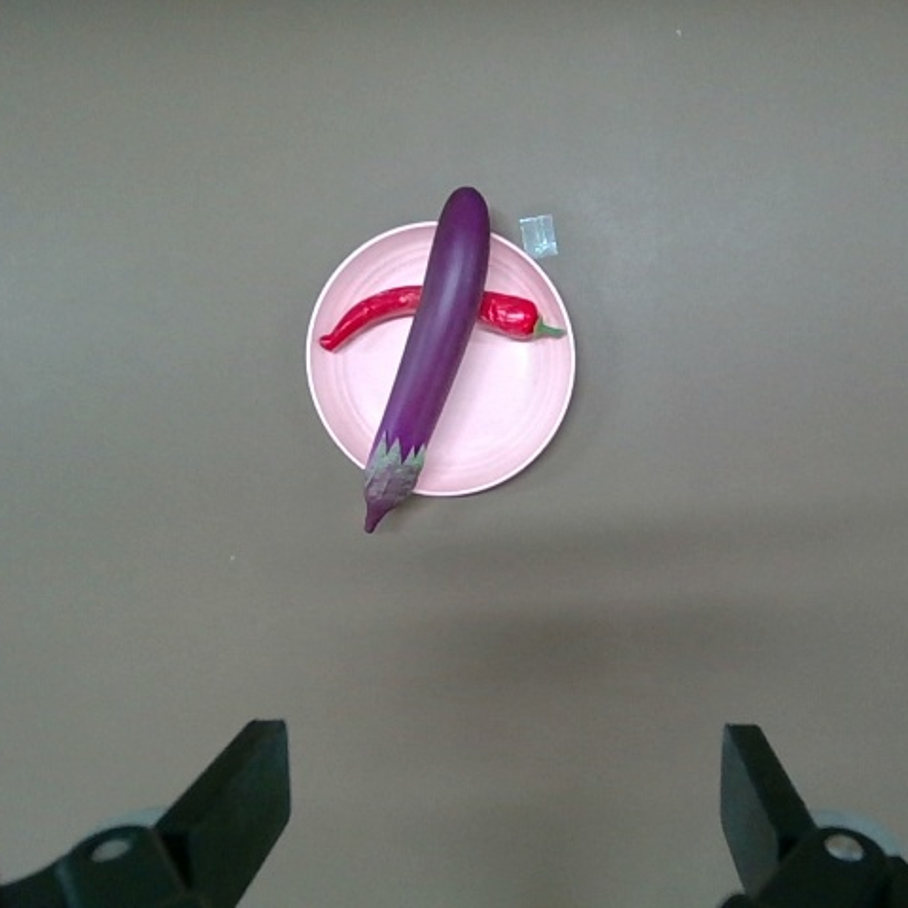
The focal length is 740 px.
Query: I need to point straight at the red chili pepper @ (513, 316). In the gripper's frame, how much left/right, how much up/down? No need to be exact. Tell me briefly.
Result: You'd move 0.02 m to the left and 0.13 m up.
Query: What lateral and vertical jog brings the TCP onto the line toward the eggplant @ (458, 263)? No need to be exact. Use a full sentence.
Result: To line the gripper up with the eggplant @ (458, 263), it should move 0.05 m to the left and 0.17 m up.
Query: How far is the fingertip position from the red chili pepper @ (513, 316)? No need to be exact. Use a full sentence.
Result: Measured at the fingertips, my distance to the red chili pepper @ (513, 316) is 0.40 m.
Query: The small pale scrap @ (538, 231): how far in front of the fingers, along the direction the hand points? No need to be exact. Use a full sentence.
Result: Along where the gripper points, the separation between its tips and the small pale scrap @ (538, 231) is 0.40 m.
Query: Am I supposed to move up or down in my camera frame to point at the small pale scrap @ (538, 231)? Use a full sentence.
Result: In image space, the end effector points at the small pale scrap @ (538, 231) after moving up.
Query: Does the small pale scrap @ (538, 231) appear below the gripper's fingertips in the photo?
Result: No.
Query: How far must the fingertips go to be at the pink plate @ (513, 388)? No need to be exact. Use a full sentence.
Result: Measured at the fingertips, my distance to the pink plate @ (513, 388) is 0.40 m.
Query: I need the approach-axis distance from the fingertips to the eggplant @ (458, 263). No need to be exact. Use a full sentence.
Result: The fingertips would draw even with the eggplant @ (458, 263) after a forward move of 0.34 m.
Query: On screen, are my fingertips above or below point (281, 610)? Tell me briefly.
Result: The fingertips appear below point (281, 610) in the shot.
